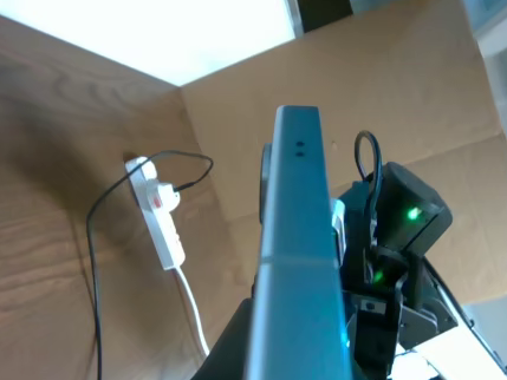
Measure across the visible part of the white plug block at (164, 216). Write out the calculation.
True size ≈ 19.0 cm
Endpoints: (145, 164), (182, 261)
Size in the image = √((182 − 145)² + (261 − 164)²) = 104 px
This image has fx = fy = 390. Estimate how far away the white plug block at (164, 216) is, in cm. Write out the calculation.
Distance = focal length × true size ÷ size in the image = 390 × 19.0 ÷ 104 = 71.2 cm
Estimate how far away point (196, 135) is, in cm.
110.7
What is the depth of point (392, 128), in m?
1.007
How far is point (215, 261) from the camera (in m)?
0.954
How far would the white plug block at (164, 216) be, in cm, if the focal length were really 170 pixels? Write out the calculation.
Distance = focal length × true size ÷ size in the image = 170 × 19.0 ÷ 104 = 31.1 cm
